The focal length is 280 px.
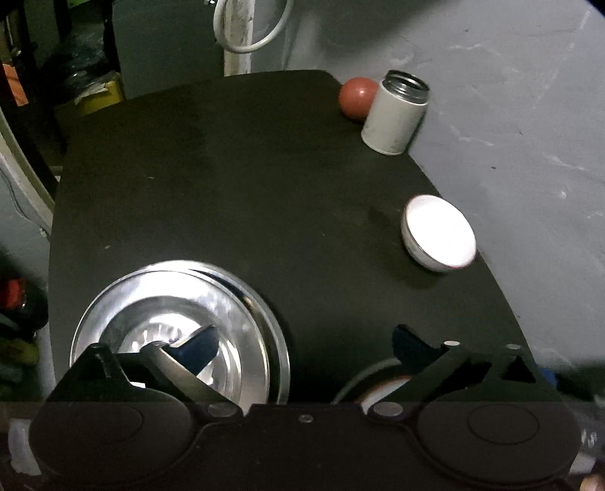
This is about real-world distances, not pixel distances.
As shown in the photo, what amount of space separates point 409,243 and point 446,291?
7.2 centimetres

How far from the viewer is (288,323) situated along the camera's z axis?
0.772 ft

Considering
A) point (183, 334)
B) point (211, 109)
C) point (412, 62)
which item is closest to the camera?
point (183, 334)

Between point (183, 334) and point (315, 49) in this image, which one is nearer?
point (183, 334)

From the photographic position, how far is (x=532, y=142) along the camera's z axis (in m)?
0.199

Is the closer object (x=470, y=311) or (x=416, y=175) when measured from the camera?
(x=470, y=311)

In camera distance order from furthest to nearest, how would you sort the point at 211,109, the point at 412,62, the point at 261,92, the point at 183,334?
the point at 261,92, the point at 211,109, the point at 412,62, the point at 183,334

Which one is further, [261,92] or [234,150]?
[261,92]

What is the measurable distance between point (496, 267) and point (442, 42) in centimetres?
28.9

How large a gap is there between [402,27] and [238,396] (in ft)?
1.547

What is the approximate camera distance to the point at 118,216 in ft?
0.837

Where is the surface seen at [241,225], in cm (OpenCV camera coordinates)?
(-6.4, -3.4, 27.4)

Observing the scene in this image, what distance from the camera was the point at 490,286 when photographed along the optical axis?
11.39 inches

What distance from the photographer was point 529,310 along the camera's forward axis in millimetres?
256

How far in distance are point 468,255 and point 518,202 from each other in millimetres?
89

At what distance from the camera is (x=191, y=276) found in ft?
0.687

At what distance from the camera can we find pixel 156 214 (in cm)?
26.5

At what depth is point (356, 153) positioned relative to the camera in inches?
13.94

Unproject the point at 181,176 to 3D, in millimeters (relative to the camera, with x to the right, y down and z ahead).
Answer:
(-143, -95, 292)

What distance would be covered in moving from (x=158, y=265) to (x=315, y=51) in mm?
548

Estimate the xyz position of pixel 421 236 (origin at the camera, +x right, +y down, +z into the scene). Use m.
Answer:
(0.110, -0.022, 0.257)

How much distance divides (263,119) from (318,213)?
180mm

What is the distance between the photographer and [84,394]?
0.172 feet
